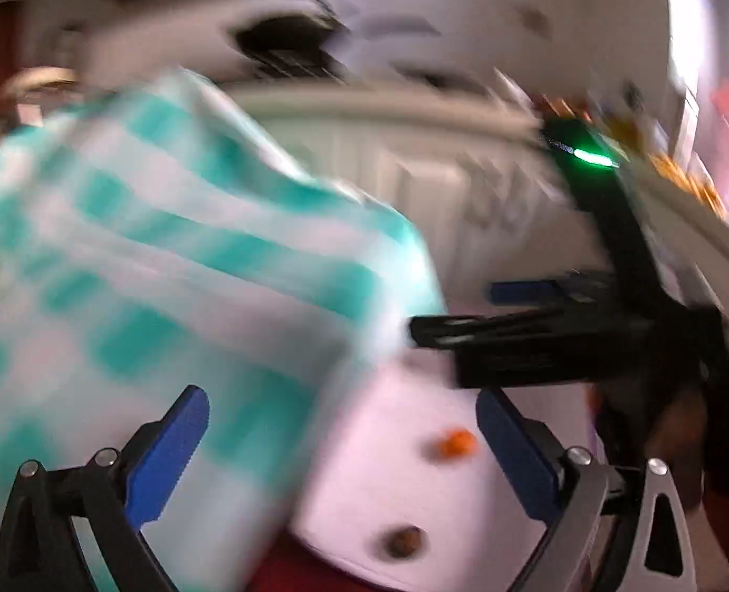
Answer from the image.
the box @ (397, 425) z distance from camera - 361 millimetres
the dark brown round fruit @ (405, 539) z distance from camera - 246 millimetres
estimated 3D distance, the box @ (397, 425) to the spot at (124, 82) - 1342 millimetres
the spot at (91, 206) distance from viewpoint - 264 millimetres
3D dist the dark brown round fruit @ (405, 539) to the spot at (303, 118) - 581 millimetres
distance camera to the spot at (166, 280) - 204 millimetres
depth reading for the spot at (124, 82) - 735 millimetres
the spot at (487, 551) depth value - 244 millimetres
